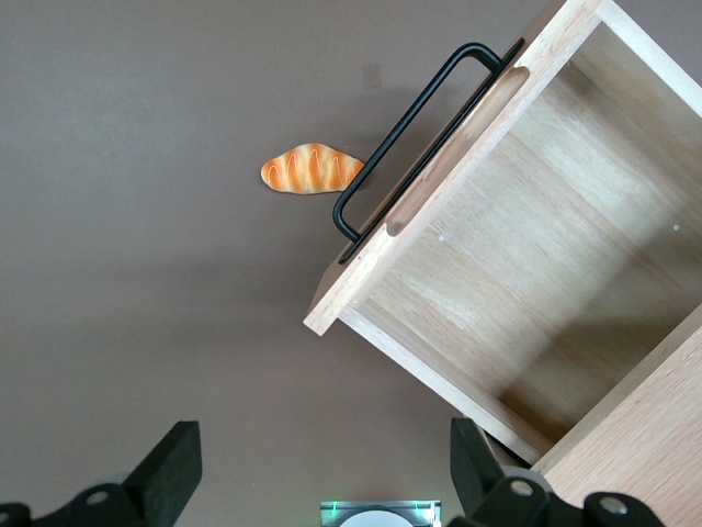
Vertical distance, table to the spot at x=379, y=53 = 0.000 meters
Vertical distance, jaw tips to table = 0.431 meters
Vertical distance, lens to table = 0.578 meters
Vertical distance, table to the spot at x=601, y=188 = 0.194 meters
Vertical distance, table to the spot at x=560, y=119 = 0.196 meters
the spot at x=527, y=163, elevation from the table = 0.195 meters
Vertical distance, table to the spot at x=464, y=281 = 0.194 meters
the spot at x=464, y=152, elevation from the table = 0.301 meters
